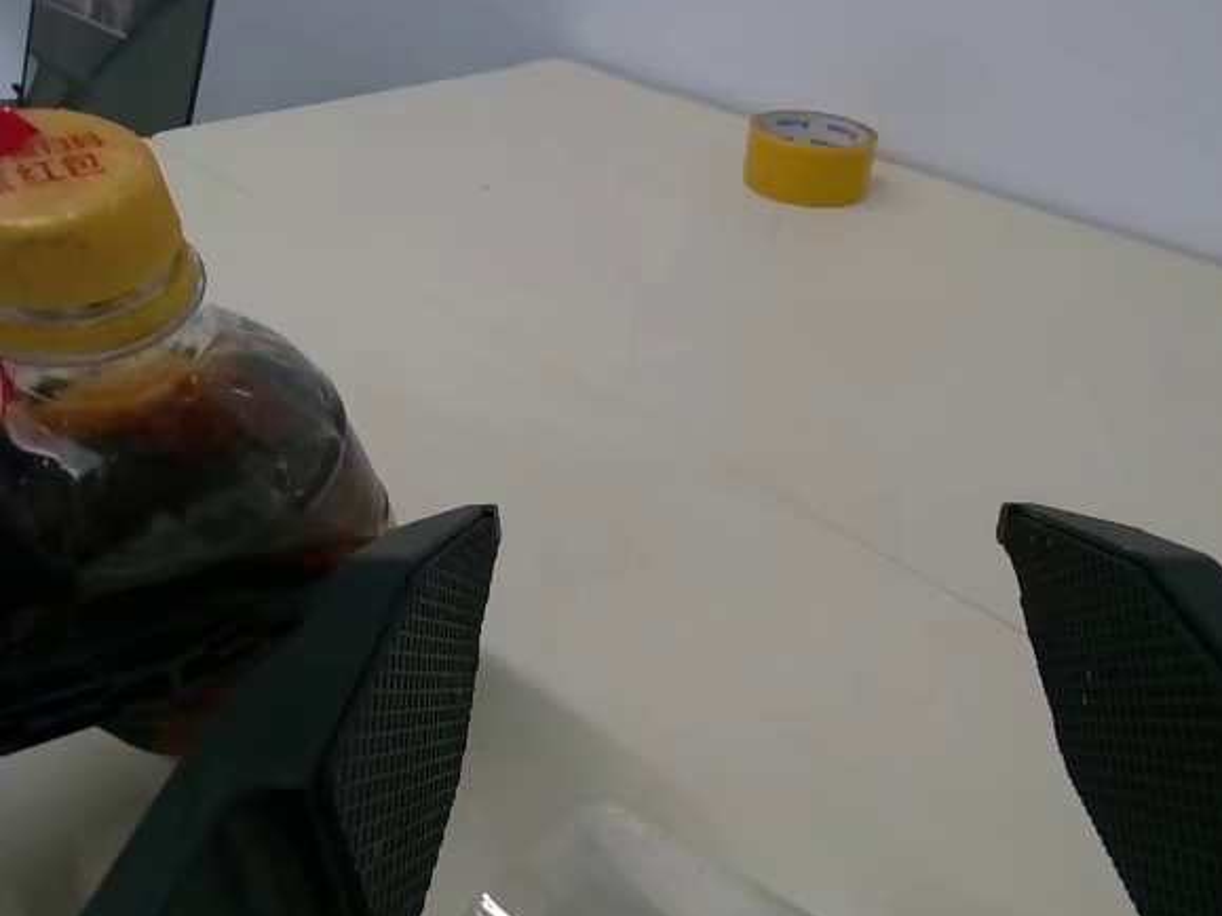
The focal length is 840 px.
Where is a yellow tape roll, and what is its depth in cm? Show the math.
Pixel: (809, 157)
Edge pixels: (749, 151), (870, 166)
Apparent size = √((870 − 749)² + (166 − 151)²) = 122 px
True size ≈ 7.8 cm
Distance = focal length × true size ÷ apparent size = 840 × 7.8 ÷ 122 = 53.7 cm
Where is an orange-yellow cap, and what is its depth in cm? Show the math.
Pixel: (91, 231)
Edge pixels: (99, 119), (99, 351)
Apparent size = 351 − 119 = 232 px
True size ≈ 3.0 cm
Distance = focal length × true size ÷ apparent size = 840 × 3.0 ÷ 232 = 10.9 cm
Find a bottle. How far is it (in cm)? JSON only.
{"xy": [191, 482], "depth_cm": 12.9}
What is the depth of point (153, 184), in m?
0.109
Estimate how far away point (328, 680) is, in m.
0.063
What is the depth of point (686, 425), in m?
0.340
